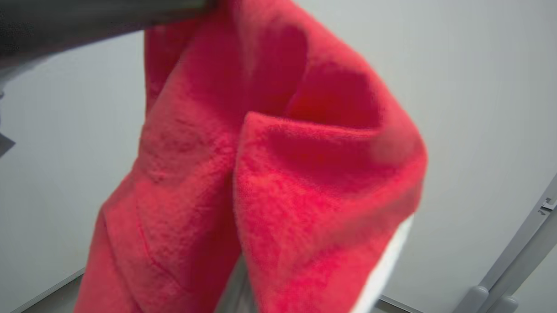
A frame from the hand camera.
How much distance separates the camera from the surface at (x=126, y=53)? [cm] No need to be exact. Close to 51 cm.
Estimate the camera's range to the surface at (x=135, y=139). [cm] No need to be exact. Looks like 60 cm.
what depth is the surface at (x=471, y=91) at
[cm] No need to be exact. It's roughly 44 cm from the lens.
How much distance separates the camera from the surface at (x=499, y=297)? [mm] That's 513 mm.
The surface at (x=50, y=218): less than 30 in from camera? Yep
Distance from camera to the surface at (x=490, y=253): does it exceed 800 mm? Nope
